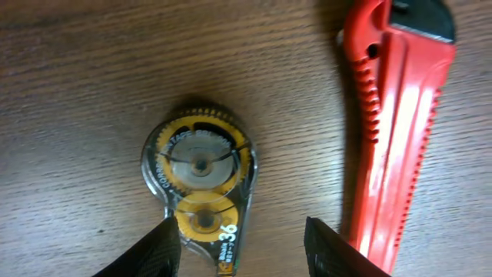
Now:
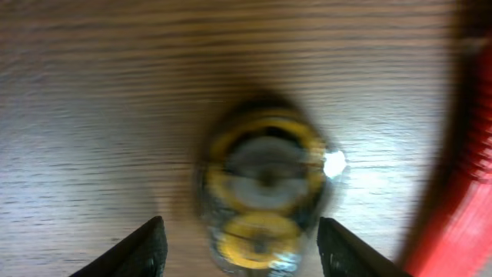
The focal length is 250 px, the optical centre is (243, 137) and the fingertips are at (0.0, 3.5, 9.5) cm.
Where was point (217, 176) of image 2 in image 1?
[163, 164]
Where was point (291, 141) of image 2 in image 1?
[218, 132]
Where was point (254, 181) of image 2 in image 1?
[193, 166]
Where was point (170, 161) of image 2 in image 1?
[129, 160]
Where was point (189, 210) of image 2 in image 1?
[152, 198]
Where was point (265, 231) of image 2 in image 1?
[208, 207]
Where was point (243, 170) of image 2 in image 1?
[182, 158]
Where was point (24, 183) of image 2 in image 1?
[23, 192]
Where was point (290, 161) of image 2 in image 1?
[219, 147]
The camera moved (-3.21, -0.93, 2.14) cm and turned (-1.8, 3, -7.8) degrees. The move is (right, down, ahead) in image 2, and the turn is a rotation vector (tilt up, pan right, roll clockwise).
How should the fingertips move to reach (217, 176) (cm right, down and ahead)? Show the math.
In image 1: (163, 164)
Lens distortion: small
Without the rotation = (163, 164) rotated by (1.8, -3, 7.8) degrees = (146, 144)
Parallax in x = 146 - 217 = -71 px
Pixels from centre = 146 - 243 = -97 px
Depth = (focal length * move right - pixels from centre * move ahead) / parallax = (250 * (-3.21) - (-97) * 2.14) / (-71) = (-802.5 - (-207.58)) / (-71) = -594.92 / (-71) = 8.4 cm
Right of the camera = (x - centre x) * depth / focal length = (217 - 243) * 8.4 / 250 = -0.9 cm
Down from the camera = (y - centre y) * depth / focal length = (176 - 137) * 8.4 / 250 = 1.3 cm
Offset = (right, down, depth) - fingertips = (-0.9, 1.3, 8.4) - (0.0, 3.5, 9.5) = (-0.9, -2.2, -1.1) cm
If I closed now, would that point be between the fingertips? no
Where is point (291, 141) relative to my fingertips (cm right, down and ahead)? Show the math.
In image 1: (218, 132)
Lens distortion: small
Without the rotation = (218, 132) rotated by (1.8, -3, 7.8) degrees = (206, 120)
Parallax in x = 206 - 291 = -85 px
Pixels from centre = 206 - 243 = -37 px
Depth = (focal length * move right - pixels from centre * move ahead) / parallax = (250 * (-3.21) - (-37) * 2.14) / (-85) = (-802.5 - (-79.18)) / (-85) = -723.32 / (-85) = 8.5 cm
Right of the camera = (x - centre x) * depth / focal length = (291 - 243) * 8.5 / 250 = 1.6 cm
Down from the camera = (y - centre y) * depth / focal length = (141 - 137) * 8.5 / 250 = 0.1 cm
Offset = (right, down, depth) - fingertips = (1.6, 0.1, 8.5) - (0.0, 3.5, 9.5) = (1.6, -3.4, -1.0) cm
If I closed now, would that point be between the fingertips? no
